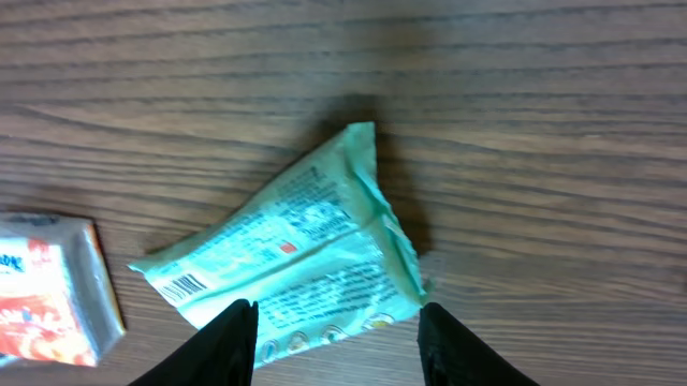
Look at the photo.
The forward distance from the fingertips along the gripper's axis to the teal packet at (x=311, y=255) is 34 mm.
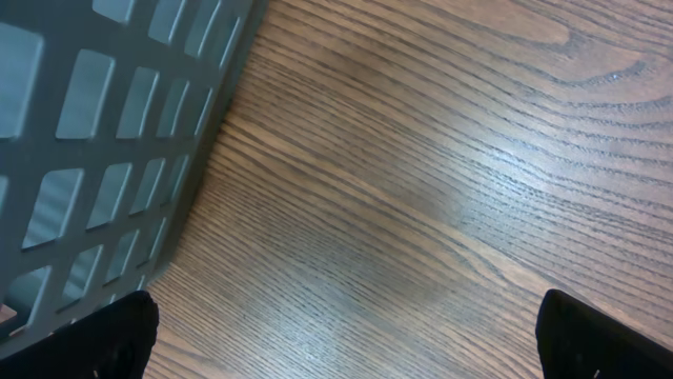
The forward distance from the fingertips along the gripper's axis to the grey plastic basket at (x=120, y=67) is 43 mm.
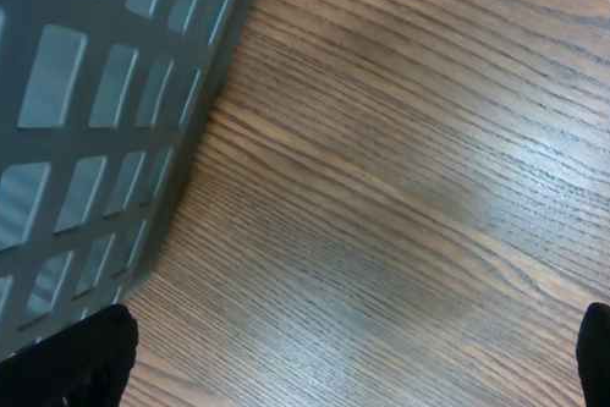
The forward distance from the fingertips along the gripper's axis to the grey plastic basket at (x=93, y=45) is 44 mm.
